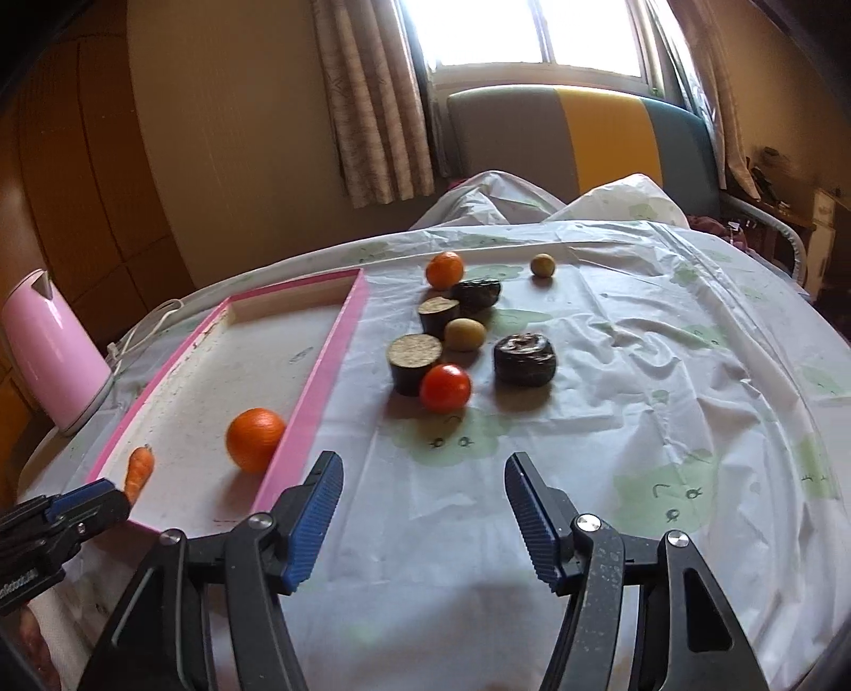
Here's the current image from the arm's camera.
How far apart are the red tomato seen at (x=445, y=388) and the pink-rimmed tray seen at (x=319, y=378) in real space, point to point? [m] Best guess: 0.084 m.
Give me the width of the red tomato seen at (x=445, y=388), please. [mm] 30 mm or so.
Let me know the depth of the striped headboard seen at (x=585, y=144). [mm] Approximately 801 mm.
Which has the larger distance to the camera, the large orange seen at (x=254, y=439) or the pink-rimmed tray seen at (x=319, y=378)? My answer is the pink-rimmed tray.
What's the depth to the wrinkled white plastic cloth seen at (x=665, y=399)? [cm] It's about 16.0 cm away.
